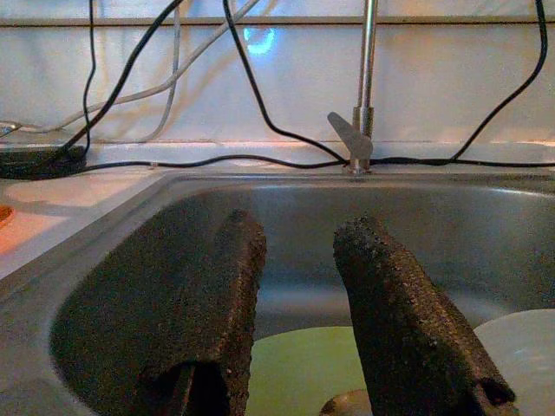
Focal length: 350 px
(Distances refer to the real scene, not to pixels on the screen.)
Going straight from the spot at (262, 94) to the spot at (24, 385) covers 443 millimeters.
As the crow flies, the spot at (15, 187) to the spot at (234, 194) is 269 millimeters.
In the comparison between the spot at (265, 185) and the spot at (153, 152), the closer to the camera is the spot at (265, 185).
